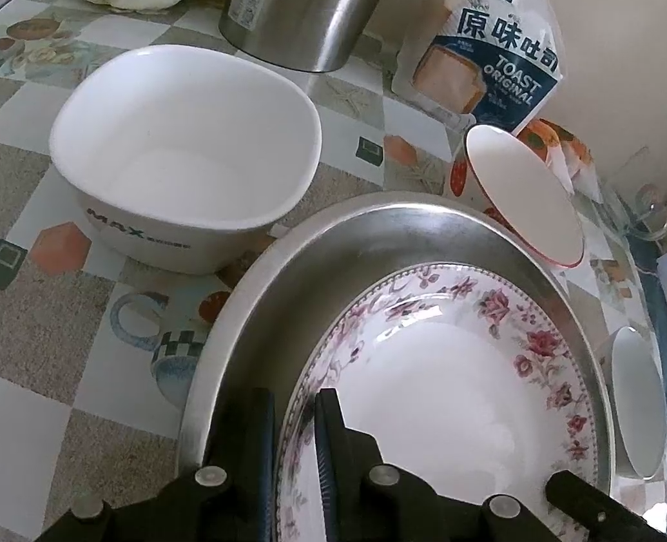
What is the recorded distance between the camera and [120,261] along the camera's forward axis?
168 millimetres

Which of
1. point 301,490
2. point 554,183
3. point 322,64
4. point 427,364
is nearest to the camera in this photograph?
point 301,490

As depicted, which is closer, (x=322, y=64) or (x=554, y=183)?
(x=554, y=183)

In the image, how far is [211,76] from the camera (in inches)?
7.03

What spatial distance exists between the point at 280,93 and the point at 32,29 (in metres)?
0.256

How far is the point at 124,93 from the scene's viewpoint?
0.159 metres

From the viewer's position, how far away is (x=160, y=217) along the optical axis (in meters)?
0.119

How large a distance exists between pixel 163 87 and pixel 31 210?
93 millimetres

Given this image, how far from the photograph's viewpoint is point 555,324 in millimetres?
187

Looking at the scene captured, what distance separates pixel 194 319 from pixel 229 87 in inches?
4.65

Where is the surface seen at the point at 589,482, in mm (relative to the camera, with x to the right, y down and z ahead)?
(143, 109, 159)

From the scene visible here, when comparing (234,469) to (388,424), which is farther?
(388,424)

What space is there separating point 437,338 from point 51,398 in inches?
6.66

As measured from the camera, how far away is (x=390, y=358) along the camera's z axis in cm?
15.6

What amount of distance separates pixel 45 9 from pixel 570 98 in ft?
2.028

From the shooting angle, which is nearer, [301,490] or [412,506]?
[412,506]

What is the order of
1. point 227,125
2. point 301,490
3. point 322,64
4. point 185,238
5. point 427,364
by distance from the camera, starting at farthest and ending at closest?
point 322,64 > point 227,125 > point 427,364 > point 185,238 > point 301,490

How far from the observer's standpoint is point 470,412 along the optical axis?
0.168 metres

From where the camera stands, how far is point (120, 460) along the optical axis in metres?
0.128

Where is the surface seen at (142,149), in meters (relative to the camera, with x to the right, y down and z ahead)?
(-0.104, -0.069, 0.195)

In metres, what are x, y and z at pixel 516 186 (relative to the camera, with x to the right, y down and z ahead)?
(0.143, -0.067, 0.281)

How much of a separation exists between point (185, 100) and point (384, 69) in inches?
9.97

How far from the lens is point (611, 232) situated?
446 millimetres
